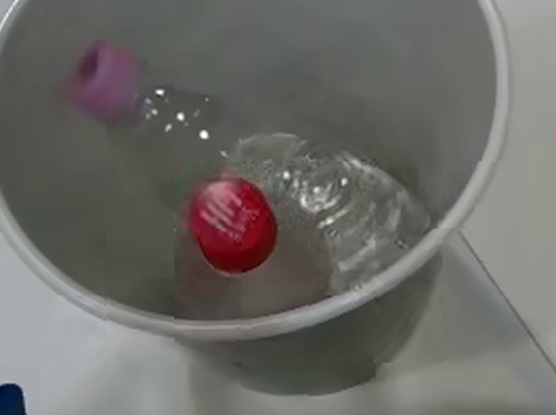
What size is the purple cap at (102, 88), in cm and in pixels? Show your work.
Real size ≈ 3.6 cm
Edges: (90, 114), (123, 49)
Size in the image = sqrt((123 - 90)^2 + (114 - 49)^2) = 73 px
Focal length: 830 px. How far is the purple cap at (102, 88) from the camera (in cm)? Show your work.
Distance = focal length * real size / size in the image = 830 * 3.6 / 73 = 40.9 cm
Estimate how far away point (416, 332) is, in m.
0.497
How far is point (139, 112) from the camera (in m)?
0.424
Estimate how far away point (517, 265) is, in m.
0.513
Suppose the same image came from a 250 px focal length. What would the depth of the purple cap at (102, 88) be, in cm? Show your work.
Distance = focal length * real size / size in the image = 250 * 3.6 / 73 = 12.3 cm
